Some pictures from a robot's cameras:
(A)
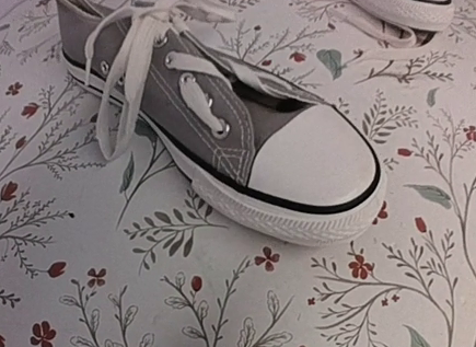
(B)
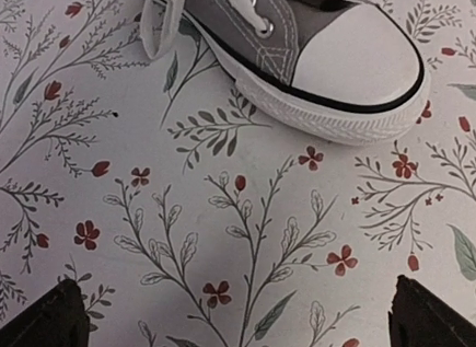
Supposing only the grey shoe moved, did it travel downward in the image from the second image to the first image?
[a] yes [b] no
a
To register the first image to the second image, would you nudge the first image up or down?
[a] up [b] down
a
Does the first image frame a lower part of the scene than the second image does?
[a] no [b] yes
a
